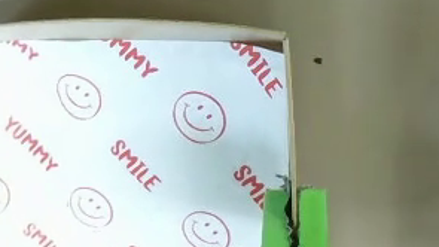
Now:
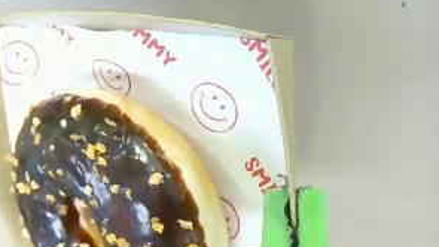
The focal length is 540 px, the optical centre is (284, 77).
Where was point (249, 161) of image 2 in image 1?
moved
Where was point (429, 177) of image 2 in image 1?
out of view
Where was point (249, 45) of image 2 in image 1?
moved
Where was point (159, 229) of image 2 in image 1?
out of view
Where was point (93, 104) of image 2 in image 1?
moved
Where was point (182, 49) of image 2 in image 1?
moved
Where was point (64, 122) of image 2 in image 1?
moved
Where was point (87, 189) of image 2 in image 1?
out of view
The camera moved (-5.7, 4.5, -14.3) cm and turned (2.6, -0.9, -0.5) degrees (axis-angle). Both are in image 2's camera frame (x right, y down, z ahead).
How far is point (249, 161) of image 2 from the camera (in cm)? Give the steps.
Same point in image 1: it moved, so can't triangulate
Estimated depth ≈ 16.4 cm
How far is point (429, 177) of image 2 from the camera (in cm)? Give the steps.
Same point in image 1: out of view, so can't triangulate
Estimated depth ≈ 33.3 cm
